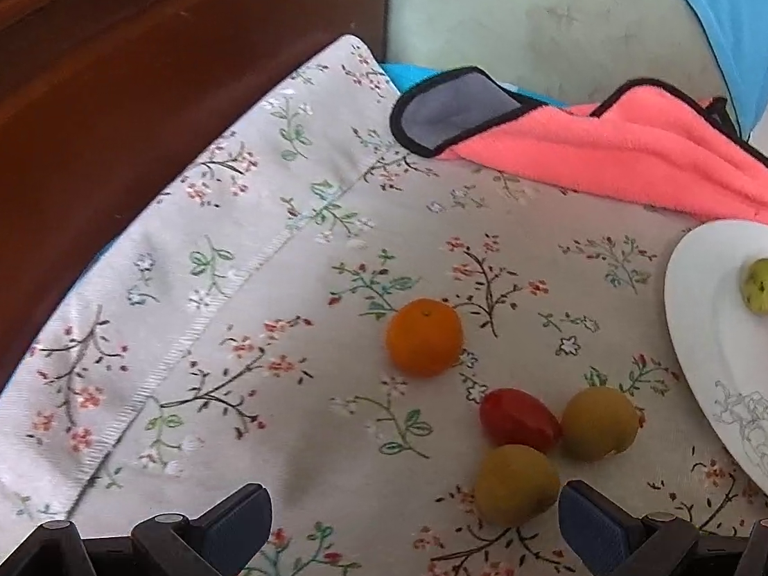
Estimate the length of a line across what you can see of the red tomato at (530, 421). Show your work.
Real size ≈ 3.0 cm
Edges: (479, 413), (560, 426)
Size in pixels = √((560 - 479)² + (426 - 413)²) = 82 px
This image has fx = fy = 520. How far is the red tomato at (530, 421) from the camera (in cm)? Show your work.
Depth = focal length · real size / size in pixels = 520 · 3.0 / 82 = 19.0 cm
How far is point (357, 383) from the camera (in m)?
0.200
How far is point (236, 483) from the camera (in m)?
0.175
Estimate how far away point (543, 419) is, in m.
0.179
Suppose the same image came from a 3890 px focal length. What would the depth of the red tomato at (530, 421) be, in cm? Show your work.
Depth = focal length · real size / size in pixels = 3890 · 3.0 / 82 = 142.3 cm
